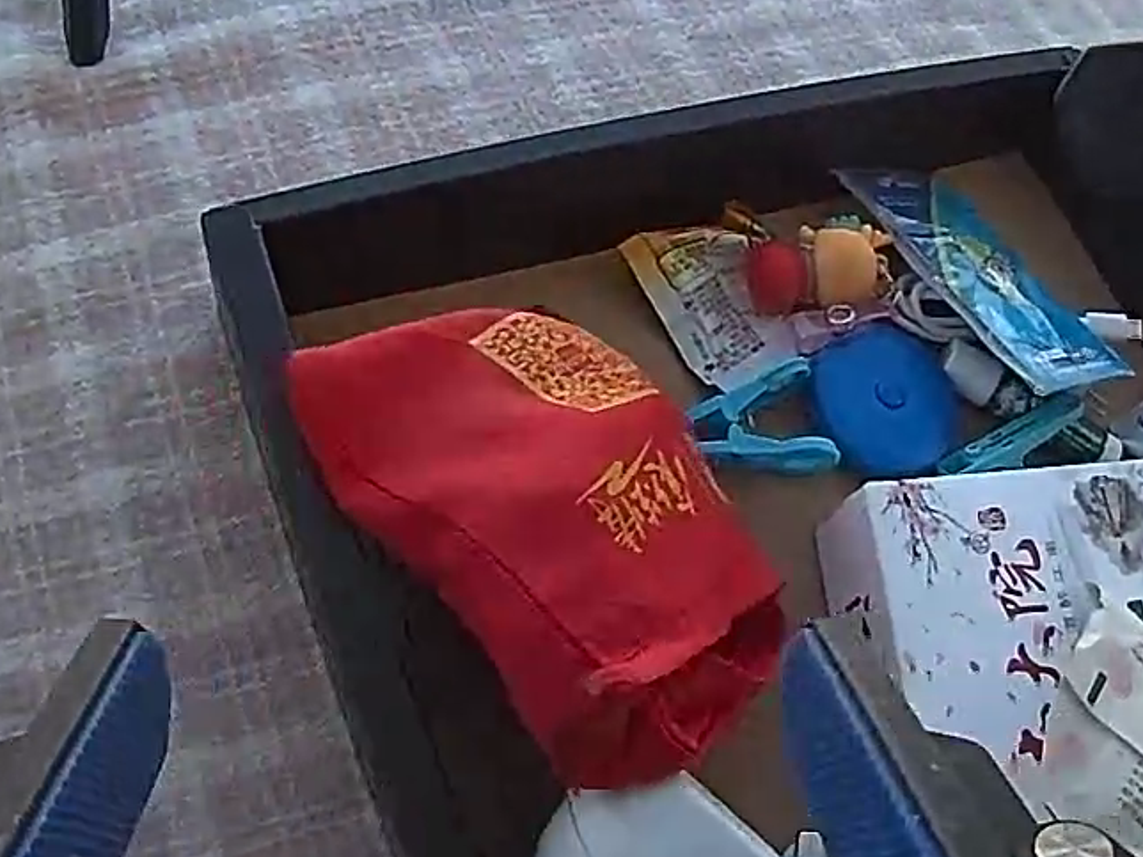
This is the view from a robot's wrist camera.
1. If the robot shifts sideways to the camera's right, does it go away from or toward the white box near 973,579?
toward
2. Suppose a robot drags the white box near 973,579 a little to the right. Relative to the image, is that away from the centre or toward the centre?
away from the centre
